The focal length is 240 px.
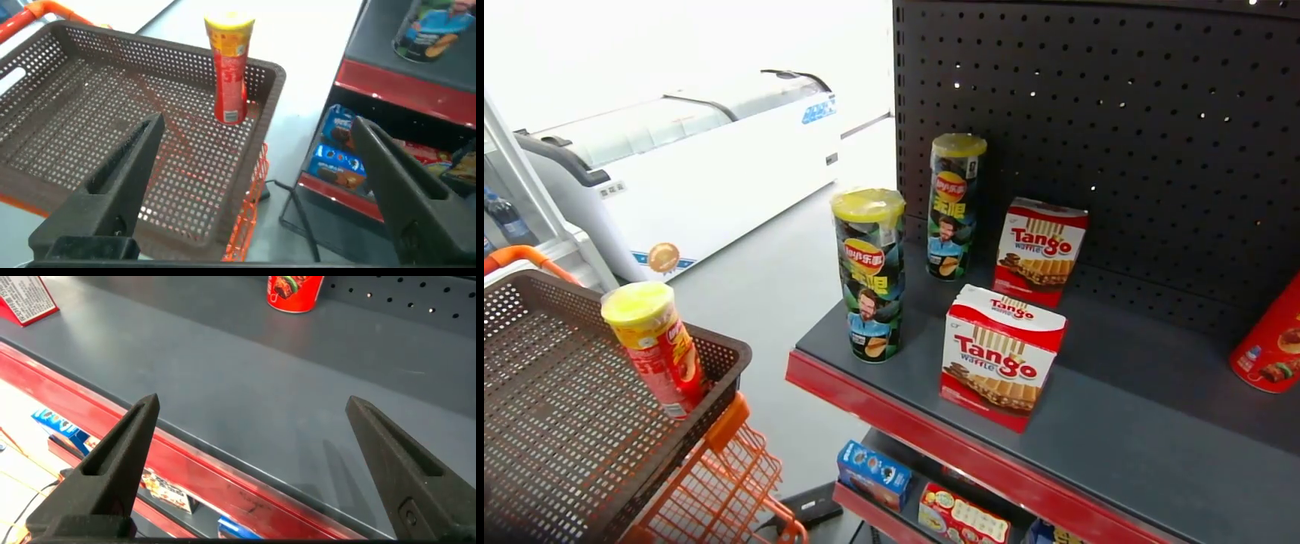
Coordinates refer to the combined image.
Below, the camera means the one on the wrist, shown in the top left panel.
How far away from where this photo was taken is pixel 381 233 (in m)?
0.985

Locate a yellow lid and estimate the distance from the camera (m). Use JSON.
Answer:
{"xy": [230, 18], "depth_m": 0.294}

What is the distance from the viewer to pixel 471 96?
0.318 meters

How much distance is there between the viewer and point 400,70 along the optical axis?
0.342 metres

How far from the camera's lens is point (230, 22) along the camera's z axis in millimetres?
290

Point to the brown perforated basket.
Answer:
(89, 141)

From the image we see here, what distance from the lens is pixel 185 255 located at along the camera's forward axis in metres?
0.322

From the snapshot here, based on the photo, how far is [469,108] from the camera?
323 millimetres

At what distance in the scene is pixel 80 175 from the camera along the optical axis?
1.392ft

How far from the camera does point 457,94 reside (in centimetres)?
32.3
